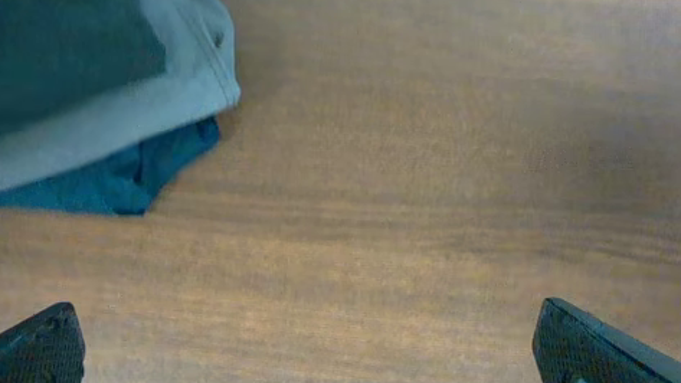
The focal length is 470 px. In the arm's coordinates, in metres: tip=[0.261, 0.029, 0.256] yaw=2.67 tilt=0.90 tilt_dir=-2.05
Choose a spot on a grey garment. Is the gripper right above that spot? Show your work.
Grey garment: pixel (189, 51)
Going straight down, the gripper lands at: (304, 366)
Gap right in the image ≈ -0.093 m
Gap up in the image ≈ 0.218 m
Image right, in the arm's axes = (cos(yaw), sin(yaw)) = (cos(2.67), sin(2.67)) = (-0.891, 0.454)
Image up, in the arm's axes = (-sin(yaw), cos(yaw)) = (-0.454, -0.891)
Move = gap right · image right + gap up · image up = -0.093 · (-0.891, 0.454) + 0.218 · (-0.454, -0.891) = (-0.016, -0.236) m
Target = tip + move = (0.261, 0.029) + (-0.016, -0.236) = (0.245, -0.207) m
Length of the move = √((-0.016)² + (-0.236)²) = 0.237 m
Lined up (within 0.02 m)? 0.237 ≥ 0.02, so no
